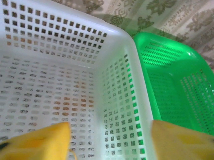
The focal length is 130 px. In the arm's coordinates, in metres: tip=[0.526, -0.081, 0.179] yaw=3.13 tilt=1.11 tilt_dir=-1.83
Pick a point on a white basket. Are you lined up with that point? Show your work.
White basket: at (137, 74)
Spot straight below the gripper: (69, 149)
Error right in the picture ≈ 0.072 m
Error up in the picture ≈ 0.103 m
Picture right, in the arm's axes = (cos(yaw), sin(yaw)) = (cos(3.13), sin(3.13)) = (-1.000, 0.012)
Picture up, in the arm's axes = (-sin(yaw), cos(yaw)) = (-0.012, -1.000)
Move = error right × picture right + error up × picture up = 0.072 × (-1.000, 0.012) + 0.103 × (-0.012, -1.000) = (-0.073, -0.102) m
Goal = tip + move = (0.526, -0.081) + (-0.073, -0.102) = (0.453, -0.183) m
Distance to move = √((-0.073)² + (-0.102)²) = 0.125 m
Lined up (within 0.02 m)? 0.125 ≥ 0.02, so no
